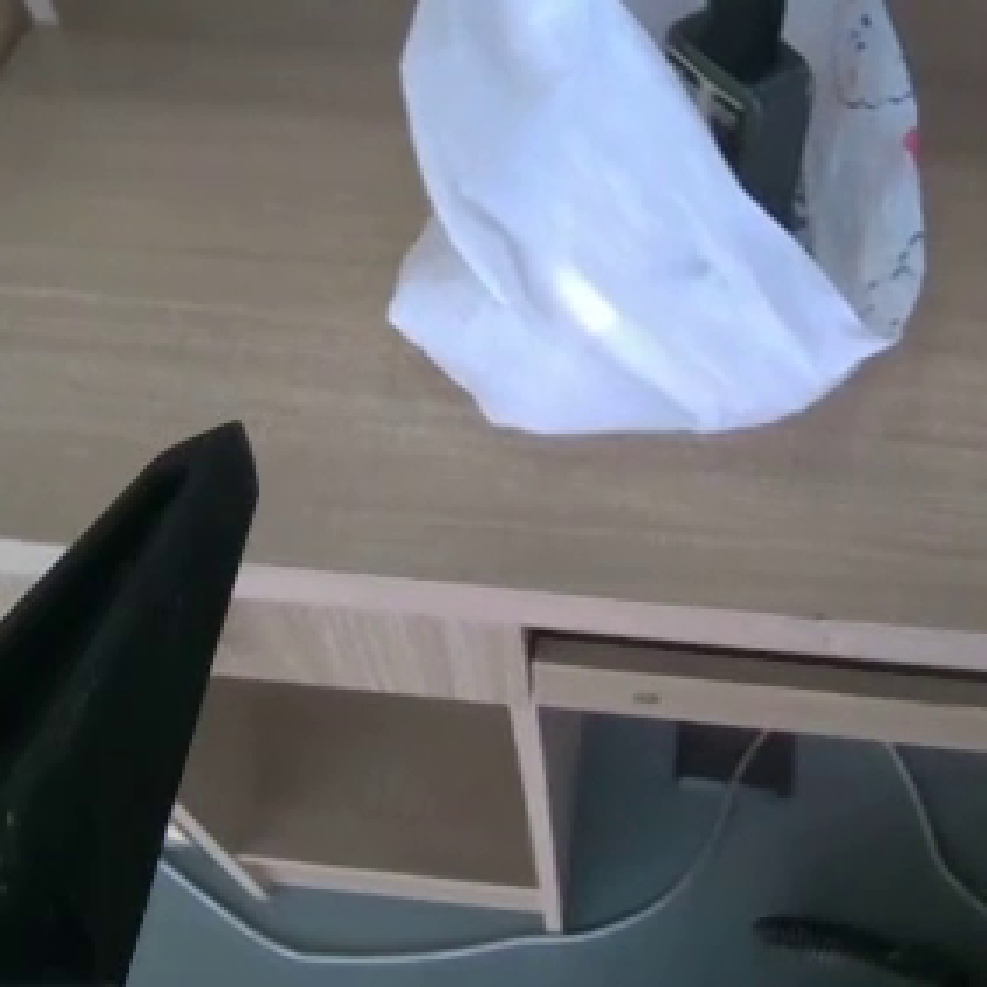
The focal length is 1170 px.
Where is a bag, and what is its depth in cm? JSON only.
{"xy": [617, 302], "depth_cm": 43.2}
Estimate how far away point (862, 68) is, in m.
0.52
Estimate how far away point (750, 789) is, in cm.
110.0
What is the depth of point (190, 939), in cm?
103.3
